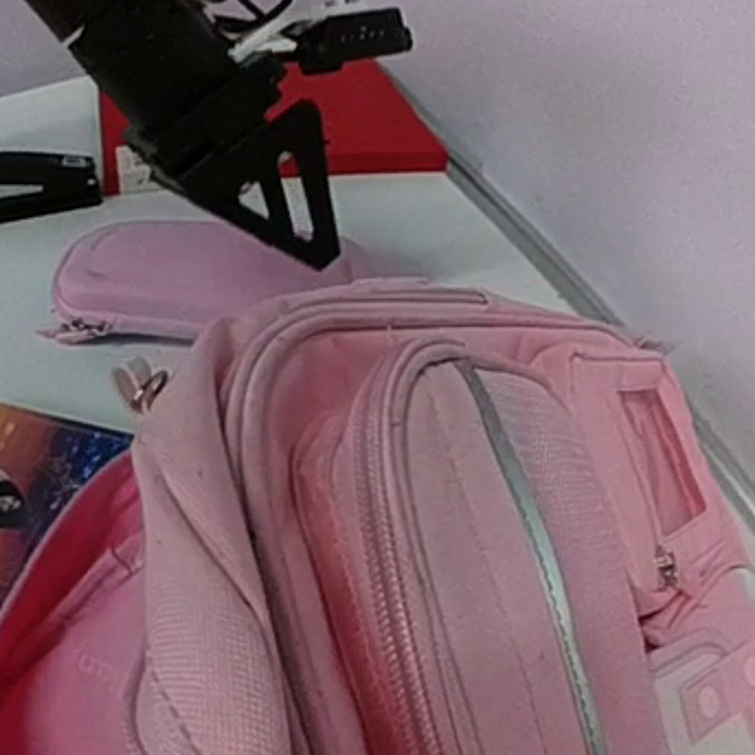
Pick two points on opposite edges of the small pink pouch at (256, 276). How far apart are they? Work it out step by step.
Real size: about 21.7 cm
Opposite edges: (56, 284), (372, 272)
Apparent size = sqrt((372 - 56)^2 + (284 - 272)^2) = 316 px
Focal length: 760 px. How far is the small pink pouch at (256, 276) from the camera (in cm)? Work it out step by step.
Depth = focal length * real size / apparent size = 760 * 21.7 / 316 = 52.2 cm
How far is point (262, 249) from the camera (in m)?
0.513
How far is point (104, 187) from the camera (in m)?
0.593
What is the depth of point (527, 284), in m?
0.582
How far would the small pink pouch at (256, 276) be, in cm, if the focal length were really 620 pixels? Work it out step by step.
Depth = focal length * real size / apparent size = 620 * 21.7 / 316 = 42.6 cm
